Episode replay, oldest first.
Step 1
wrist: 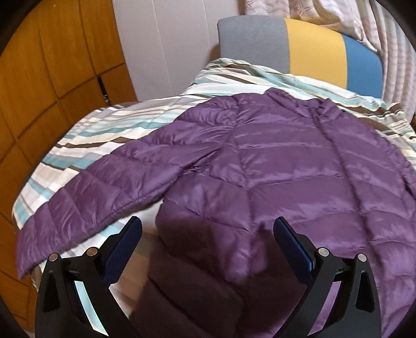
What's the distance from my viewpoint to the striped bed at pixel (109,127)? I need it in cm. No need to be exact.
around 36 cm

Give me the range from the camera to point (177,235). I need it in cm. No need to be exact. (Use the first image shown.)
around 13 cm

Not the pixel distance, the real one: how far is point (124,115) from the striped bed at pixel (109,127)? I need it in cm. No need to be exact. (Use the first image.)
around 6 cm

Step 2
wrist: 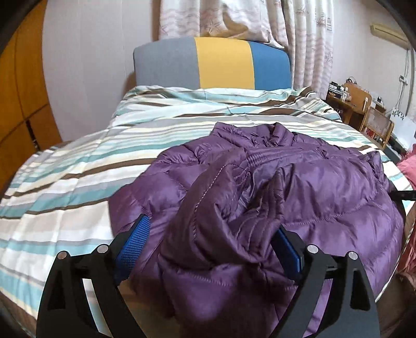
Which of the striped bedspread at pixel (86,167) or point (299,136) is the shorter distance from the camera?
the striped bedspread at pixel (86,167)

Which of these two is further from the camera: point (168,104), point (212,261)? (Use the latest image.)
point (168,104)

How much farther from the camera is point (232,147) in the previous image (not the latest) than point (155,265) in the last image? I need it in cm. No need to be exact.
8 cm

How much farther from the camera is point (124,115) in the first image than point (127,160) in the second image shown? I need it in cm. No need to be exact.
10 cm

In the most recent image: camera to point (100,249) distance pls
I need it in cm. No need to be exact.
around 6 cm

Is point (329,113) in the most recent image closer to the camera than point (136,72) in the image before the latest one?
yes

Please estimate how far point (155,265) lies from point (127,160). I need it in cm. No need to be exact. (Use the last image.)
around 23 cm

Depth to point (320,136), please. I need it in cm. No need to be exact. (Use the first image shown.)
around 21 cm

